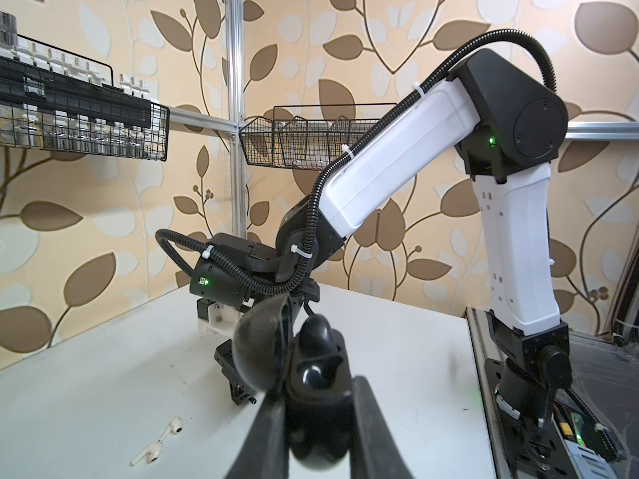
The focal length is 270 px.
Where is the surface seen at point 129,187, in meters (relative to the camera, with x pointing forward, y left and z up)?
(0.598, 0.423, 0.108)

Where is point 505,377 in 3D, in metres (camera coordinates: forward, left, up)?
(0.387, -0.271, -0.188)

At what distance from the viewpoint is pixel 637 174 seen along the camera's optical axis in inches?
20.53

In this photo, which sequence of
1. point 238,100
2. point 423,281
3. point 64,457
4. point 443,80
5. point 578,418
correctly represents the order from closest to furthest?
point 443,80, point 64,457, point 578,418, point 423,281, point 238,100

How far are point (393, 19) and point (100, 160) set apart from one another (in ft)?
2.343

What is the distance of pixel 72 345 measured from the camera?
19.10 inches

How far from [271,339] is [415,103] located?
27.2cm

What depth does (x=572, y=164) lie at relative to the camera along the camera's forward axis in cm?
55.9

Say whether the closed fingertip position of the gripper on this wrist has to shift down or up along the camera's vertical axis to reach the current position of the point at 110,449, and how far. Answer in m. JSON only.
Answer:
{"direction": "down", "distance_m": 0.183}

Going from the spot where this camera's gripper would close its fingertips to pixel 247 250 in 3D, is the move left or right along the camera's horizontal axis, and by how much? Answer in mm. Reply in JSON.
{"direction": "left", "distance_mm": 78}

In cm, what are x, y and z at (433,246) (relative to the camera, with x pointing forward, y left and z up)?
(70.3, -30.1, -1.6)

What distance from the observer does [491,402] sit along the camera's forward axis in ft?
1.330

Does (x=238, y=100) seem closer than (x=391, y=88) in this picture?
No

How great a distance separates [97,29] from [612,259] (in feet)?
3.681

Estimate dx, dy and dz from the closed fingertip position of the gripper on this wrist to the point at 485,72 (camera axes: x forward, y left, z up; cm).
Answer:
(14.4, -14.9, 19.0)

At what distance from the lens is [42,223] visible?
47.1cm

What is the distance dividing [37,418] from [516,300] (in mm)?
628

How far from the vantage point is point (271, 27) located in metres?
0.761

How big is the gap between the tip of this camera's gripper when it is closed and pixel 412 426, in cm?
35.7

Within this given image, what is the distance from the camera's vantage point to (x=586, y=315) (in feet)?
1.967

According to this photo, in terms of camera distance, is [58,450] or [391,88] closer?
[58,450]

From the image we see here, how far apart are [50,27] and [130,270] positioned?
17.15 inches

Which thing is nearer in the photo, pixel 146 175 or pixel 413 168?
pixel 413 168

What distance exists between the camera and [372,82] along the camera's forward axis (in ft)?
2.235

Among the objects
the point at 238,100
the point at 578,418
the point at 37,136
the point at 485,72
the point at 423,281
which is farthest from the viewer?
the point at 238,100

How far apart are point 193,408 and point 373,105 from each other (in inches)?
27.66

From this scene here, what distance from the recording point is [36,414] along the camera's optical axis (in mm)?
358
